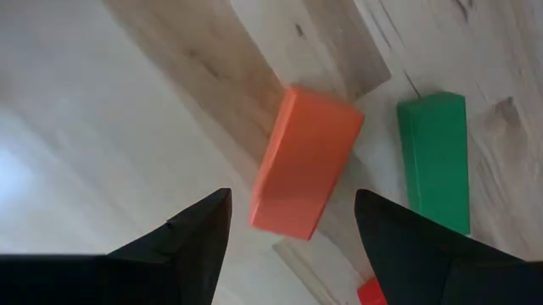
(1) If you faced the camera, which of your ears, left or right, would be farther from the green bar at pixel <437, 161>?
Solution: Right
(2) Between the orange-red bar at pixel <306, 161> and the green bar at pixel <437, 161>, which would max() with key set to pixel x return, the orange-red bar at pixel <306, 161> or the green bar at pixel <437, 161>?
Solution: The green bar
